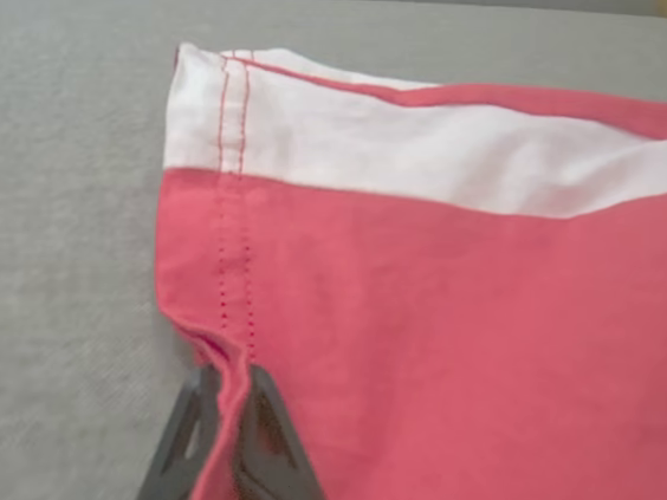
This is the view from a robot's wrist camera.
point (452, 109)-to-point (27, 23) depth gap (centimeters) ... 2.8
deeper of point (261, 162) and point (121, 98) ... point (121, 98)
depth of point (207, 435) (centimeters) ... 8.3
